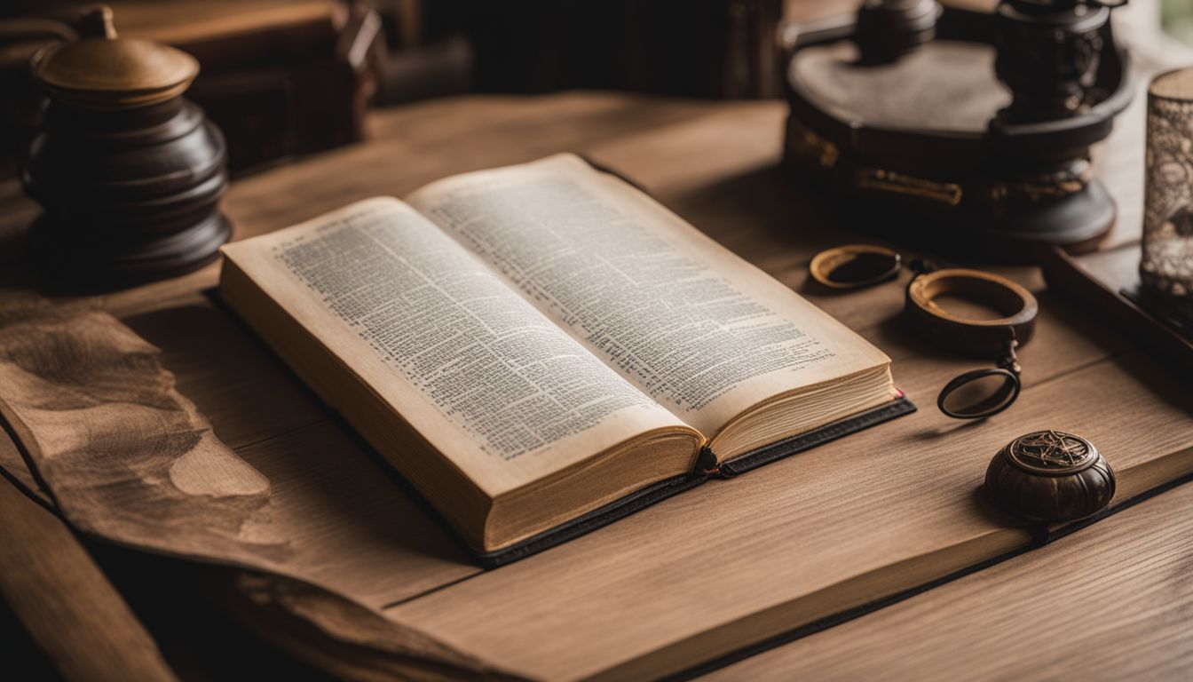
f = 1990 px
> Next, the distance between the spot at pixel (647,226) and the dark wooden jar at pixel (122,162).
They're about 257 millimeters apart.
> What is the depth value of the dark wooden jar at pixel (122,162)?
About 960 millimeters.
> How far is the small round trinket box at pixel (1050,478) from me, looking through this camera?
Close to 808 millimeters.
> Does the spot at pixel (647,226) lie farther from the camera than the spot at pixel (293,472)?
yes
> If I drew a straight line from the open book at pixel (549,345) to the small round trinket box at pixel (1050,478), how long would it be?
They're about 219 millimeters apart.
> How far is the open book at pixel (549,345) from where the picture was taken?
Its depth is about 864 millimeters.
